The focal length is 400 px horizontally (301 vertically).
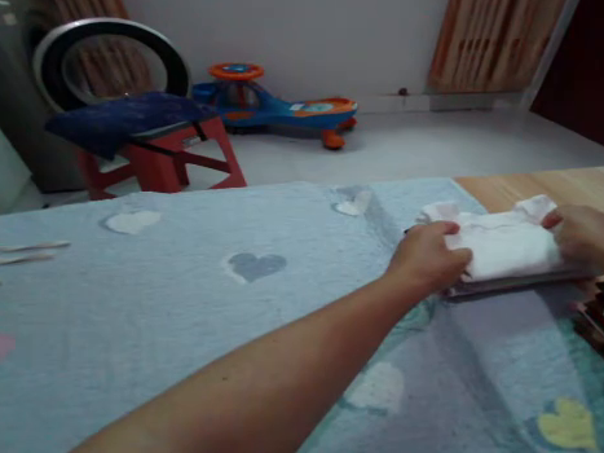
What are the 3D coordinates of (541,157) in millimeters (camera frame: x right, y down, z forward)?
(1133, -434, 1740)

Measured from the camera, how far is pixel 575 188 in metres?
0.622

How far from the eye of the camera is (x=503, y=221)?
47.9 cm

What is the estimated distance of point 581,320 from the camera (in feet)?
1.289

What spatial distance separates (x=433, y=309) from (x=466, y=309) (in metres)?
0.037

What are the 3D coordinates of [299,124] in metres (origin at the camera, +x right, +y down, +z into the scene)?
(-0.007, -0.673, 1.970)

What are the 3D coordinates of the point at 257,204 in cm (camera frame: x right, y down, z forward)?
(-6.7, -4.7, 66.0)

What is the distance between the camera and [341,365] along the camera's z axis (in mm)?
271

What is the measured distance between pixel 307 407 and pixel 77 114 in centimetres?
106.9

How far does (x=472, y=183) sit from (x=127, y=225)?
54.1 centimetres

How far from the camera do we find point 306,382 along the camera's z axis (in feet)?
0.799

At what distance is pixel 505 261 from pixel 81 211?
1.973 ft

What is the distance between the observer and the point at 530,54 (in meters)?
2.058

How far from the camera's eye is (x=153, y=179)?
3.637 feet

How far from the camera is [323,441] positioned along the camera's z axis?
34.5 cm

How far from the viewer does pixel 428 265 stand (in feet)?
1.107

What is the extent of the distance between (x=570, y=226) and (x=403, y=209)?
238 mm
